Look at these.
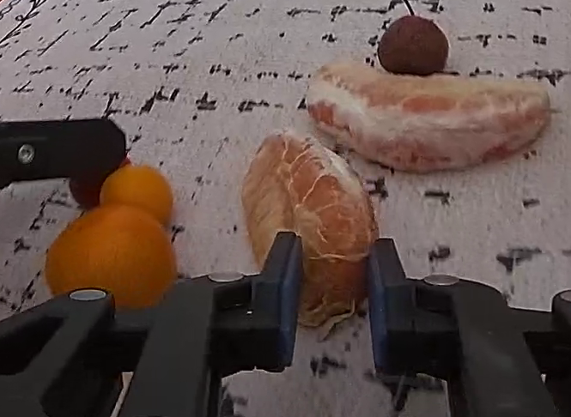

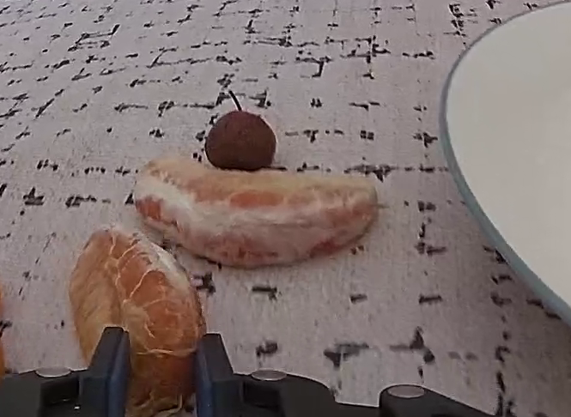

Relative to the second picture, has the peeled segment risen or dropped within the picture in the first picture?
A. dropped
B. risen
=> B
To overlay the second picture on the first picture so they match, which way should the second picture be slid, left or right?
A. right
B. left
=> A
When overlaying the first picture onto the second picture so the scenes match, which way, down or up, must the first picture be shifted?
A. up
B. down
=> B
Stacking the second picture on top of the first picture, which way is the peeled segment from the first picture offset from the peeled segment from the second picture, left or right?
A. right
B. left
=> A
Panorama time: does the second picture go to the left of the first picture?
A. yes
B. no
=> B
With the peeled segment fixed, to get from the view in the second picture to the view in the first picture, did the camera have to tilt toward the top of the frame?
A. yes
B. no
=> B
